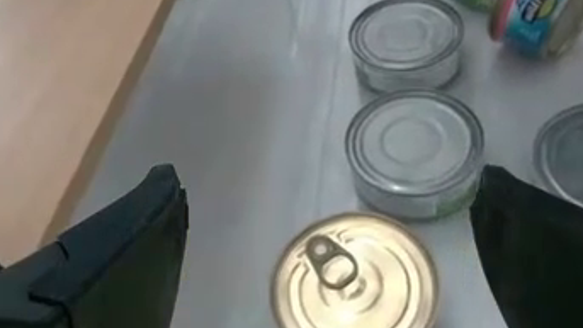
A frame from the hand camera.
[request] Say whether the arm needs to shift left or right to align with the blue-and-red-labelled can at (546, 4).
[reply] right
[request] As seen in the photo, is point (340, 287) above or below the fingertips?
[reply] below
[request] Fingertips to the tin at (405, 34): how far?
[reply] 12.8 in
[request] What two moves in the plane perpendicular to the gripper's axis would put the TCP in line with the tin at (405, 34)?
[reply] right by 3.4 in / down by 1.5 in
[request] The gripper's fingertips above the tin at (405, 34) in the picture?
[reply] no
